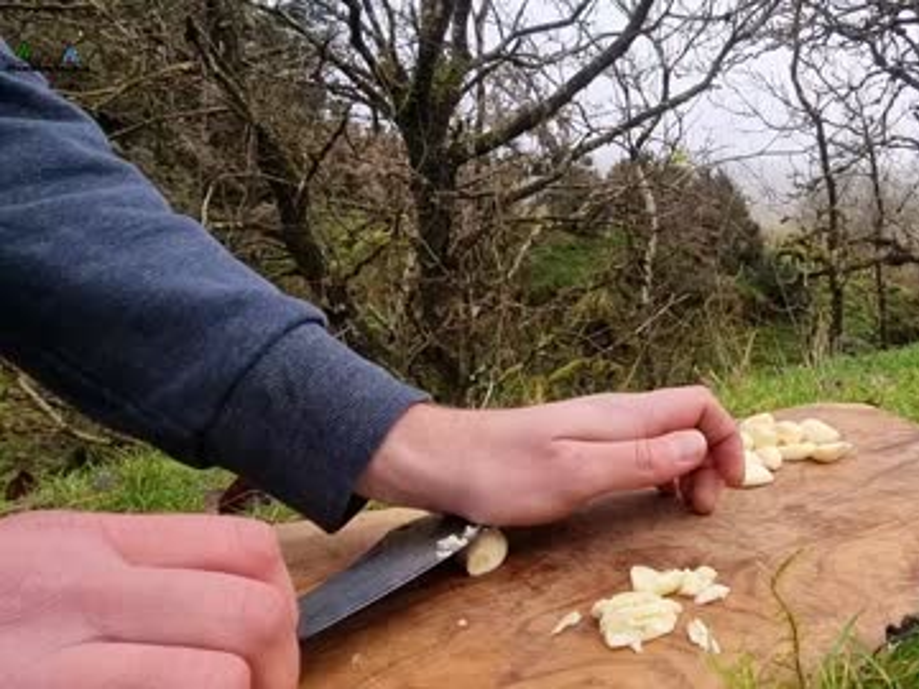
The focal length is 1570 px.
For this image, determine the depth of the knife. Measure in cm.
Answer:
~56.5 centimeters
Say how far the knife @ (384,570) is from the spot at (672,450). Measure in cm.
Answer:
~11.5 centimeters
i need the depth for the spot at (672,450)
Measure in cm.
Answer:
~58.9 centimeters
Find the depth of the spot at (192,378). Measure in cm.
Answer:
~55.5 centimeters
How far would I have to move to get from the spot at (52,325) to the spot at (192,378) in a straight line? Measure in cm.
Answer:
~6.1 centimeters
